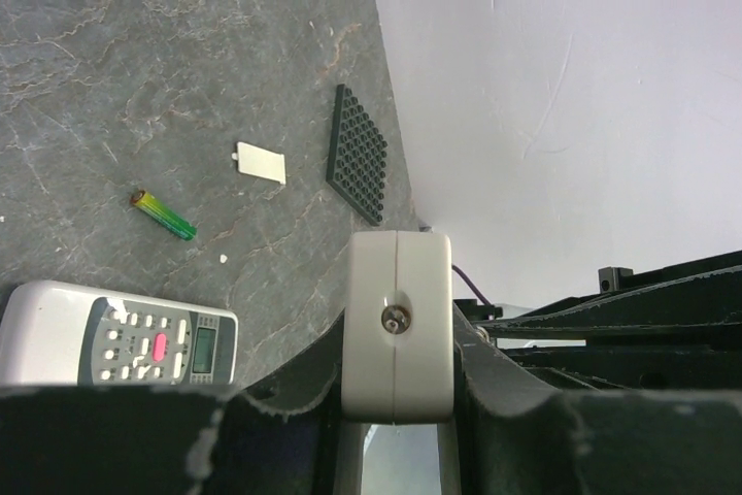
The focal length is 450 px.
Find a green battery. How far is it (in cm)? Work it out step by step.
Location: (163, 215)
Edges: (134, 194), (194, 237)
Apparent size = √((194 - 134)² + (237 - 194)²) = 74 px
Actual size ≈ 4.3 cm
Depth = focal length × actual size / apparent size = 450 × 4.3 / 74 = 26.1 cm
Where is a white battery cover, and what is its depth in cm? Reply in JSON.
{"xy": [260, 163], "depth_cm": 36.5}
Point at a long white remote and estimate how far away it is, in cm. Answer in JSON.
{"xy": [396, 321], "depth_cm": 7.9}
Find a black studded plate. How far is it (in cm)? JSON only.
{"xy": [359, 153], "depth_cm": 52.8}
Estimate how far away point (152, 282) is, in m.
0.261
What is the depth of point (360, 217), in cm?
55.1
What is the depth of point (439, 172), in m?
0.799
